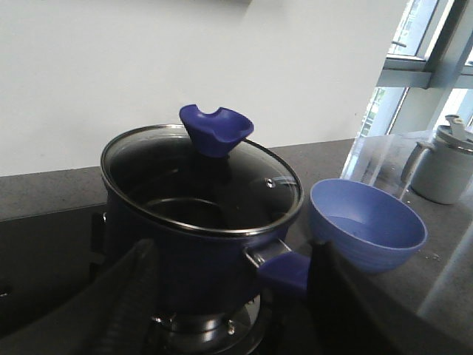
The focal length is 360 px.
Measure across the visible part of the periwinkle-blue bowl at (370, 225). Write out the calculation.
True size ~ 14.2 cm
Edges: (312, 188), (410, 255)
Size in pixels = sqrt((410 - 312)**2 + (255 - 188)**2) = 119 px
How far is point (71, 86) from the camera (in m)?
0.469
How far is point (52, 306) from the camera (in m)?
0.337
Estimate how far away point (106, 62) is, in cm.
47.8
